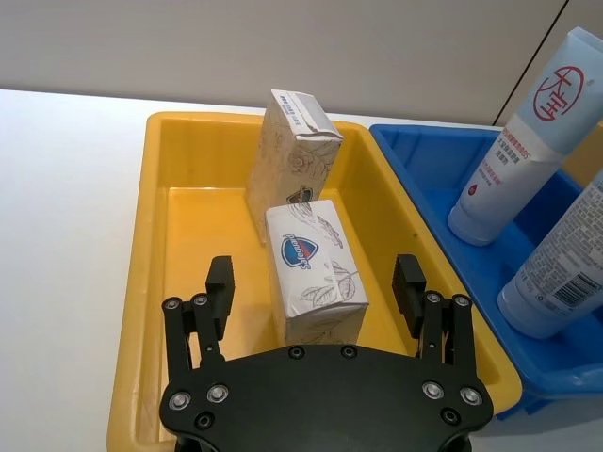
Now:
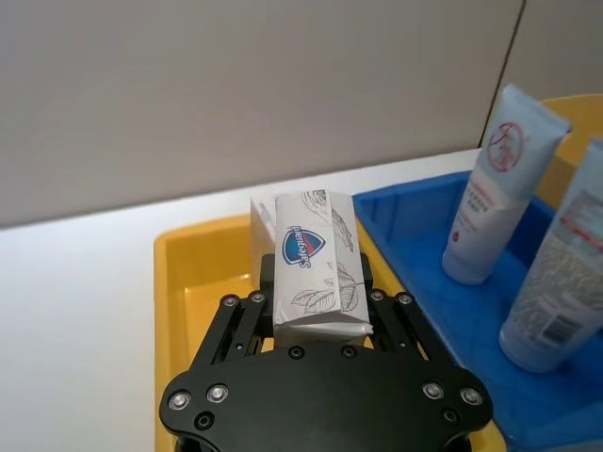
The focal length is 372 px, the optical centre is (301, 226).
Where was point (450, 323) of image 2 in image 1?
hidden
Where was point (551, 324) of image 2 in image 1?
[568, 283]
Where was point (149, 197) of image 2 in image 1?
[145, 88]
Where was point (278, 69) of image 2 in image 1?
out of view
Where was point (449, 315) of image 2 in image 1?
hidden
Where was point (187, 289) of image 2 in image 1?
[172, 189]
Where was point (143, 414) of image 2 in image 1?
[104, 302]
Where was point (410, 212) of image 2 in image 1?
[426, 160]
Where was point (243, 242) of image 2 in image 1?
[247, 148]
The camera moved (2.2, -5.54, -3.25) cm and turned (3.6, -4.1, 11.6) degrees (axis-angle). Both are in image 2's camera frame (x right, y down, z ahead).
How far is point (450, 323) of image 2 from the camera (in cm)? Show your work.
Match in image 1: hidden, so can't triangulate
Depth by eye ≈ 34.0 cm
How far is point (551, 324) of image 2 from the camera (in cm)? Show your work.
Match in image 1: (568, 283)
Lens distortion: small
Without the rotation = (568, 283) rotated by (-3.6, 4.1, -11.6) degrees = (622, 249)
Parallax in y = 249 - 324 = -75 px
Pixels from centre = 249 - 226 = 23 px
Depth = (focal length * move down - pixels from centre * move ahead) / parallax = (372 * (-5.54) - 23 * (-3.25)) / (-75) = (-2060.88 - (-74.75)) / (-75) = -1986.13 / (-75) = 26.5 cm
